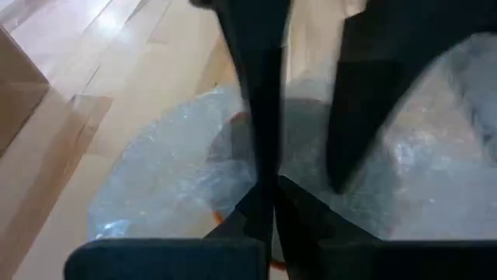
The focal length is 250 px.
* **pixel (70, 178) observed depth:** 23.1 centimeters
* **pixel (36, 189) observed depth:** 22.3 centimeters
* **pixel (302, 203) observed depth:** 7.7 centimeters
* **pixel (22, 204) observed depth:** 21.5 centimeters
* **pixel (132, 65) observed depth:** 33.0 centimeters
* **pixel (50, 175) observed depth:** 23.2 centimeters
